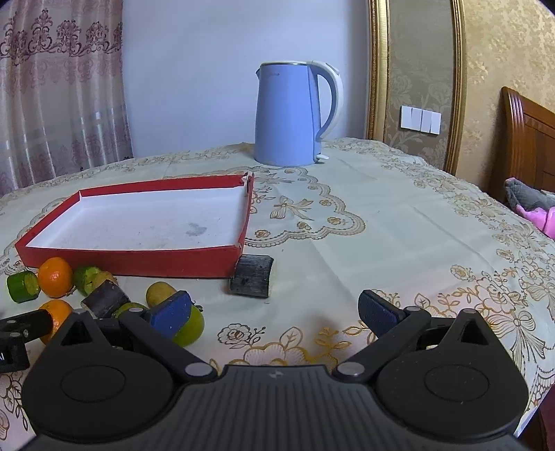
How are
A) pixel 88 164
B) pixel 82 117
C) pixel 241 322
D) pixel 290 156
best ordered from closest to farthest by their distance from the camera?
pixel 241 322 < pixel 290 156 < pixel 82 117 < pixel 88 164

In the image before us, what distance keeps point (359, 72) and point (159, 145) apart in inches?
40.82

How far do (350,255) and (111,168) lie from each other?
0.630 metres

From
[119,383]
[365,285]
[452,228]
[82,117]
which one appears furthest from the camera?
[82,117]

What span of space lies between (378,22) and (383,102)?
0.332 m

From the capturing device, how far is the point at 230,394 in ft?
0.156

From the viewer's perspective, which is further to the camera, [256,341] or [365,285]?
[365,285]

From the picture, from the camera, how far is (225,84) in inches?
40.25

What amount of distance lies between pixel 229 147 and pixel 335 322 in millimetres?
611

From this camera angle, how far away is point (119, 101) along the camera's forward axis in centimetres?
109.2

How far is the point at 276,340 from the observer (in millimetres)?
169

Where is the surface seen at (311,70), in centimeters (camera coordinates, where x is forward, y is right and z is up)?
(45.6, 7.3, 33.0)

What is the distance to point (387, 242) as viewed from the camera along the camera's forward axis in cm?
28.9

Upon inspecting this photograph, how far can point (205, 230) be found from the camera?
0.308 m

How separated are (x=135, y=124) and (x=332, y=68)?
1.167 m

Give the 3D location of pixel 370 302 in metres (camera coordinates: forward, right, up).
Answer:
(0.114, 0.045, -0.033)

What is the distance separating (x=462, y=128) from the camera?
781 millimetres

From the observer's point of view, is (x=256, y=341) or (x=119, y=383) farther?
(x=256, y=341)

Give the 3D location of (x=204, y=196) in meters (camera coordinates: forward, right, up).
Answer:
(0.383, -0.109, 0.054)

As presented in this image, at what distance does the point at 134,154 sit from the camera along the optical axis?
126.3cm

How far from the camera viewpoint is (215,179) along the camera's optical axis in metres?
0.377

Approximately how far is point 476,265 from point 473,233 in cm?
9.2

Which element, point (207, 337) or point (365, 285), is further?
point (365, 285)
